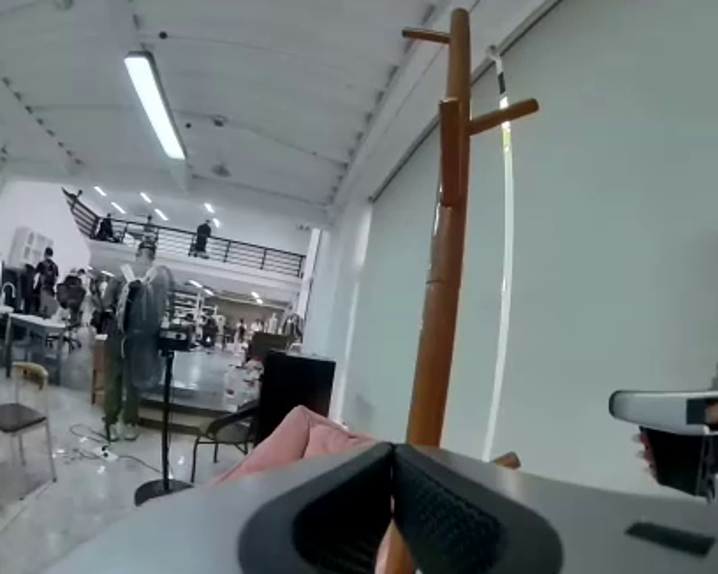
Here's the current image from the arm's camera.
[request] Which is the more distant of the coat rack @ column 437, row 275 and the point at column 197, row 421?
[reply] It would be the point at column 197, row 421.
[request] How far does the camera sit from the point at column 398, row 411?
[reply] 4.1 feet.
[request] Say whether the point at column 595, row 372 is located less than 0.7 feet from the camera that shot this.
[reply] no
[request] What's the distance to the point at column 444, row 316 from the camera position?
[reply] The camera is 0.7 feet from the point at column 444, row 316.
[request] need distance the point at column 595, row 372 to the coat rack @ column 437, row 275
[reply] Just about 1.7 feet.
